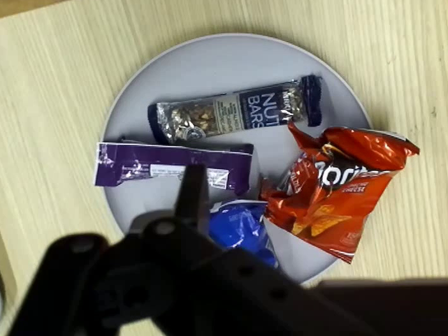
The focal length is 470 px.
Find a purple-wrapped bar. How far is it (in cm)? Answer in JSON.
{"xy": [130, 161], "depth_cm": 42.6}
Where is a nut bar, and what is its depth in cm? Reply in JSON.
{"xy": [271, 105], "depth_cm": 41.5}
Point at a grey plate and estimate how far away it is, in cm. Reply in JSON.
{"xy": [218, 64], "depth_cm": 42.6}
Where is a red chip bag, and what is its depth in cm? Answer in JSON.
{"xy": [325, 196], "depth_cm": 37.6}
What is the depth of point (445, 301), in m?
0.09
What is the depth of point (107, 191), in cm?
45.3
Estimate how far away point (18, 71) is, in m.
0.44
